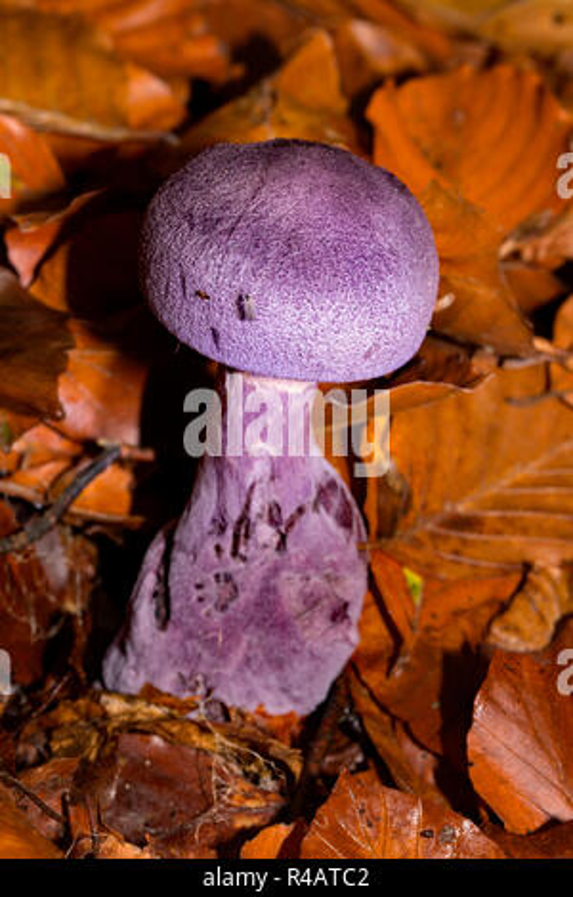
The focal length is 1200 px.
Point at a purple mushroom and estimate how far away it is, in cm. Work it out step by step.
Location: (293, 329)
Endpoints: (230, 701), (310, 146)
Size in the image = √((310 − 230)² + (701 − 146)²) = 561 px
Real size ≈ 8.6 cm
Distance from the camera = focal length × real size ÷ size in the image = 1200 × 8.6 ÷ 561 = 18.4 cm
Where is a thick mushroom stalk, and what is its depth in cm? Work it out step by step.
Location: (251, 581)
Endpoints: (197, 691), (312, 386)
Size in the image = √((312 − 197)² + (691 − 386)²) = 326 px
Real size ≈ 5.8 cm
Distance from the camera = focal length × real size ÷ size in the image = 1200 × 5.8 ÷ 326 = 21.3 cm
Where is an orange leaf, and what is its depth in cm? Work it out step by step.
Location: (390, 827)
Endpoints: (316, 817), (501, 852)
Size in the image = √((501 − 316)² + (852 − 817)²) = 188 px
Real size ≈ 3.0 cm
Distance from the camera = focal length × real size ÷ size in the image = 1200 × 3.0 ÷ 188 = 19.1 cm
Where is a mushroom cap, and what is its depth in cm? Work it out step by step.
Location: (291, 262)
Endpoints: (146, 224), (432, 296)
Size in the image = √((432 − 146)² + (296 − 224)²) = 295 px
Real size ≈ 4.4 cm
Distance from the camera = focal length × real size ÷ size in the image = 1200 × 4.4 ÷ 295 = 17.9 cm
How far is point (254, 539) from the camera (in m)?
0.211
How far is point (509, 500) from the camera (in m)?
0.242
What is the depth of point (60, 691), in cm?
22.0
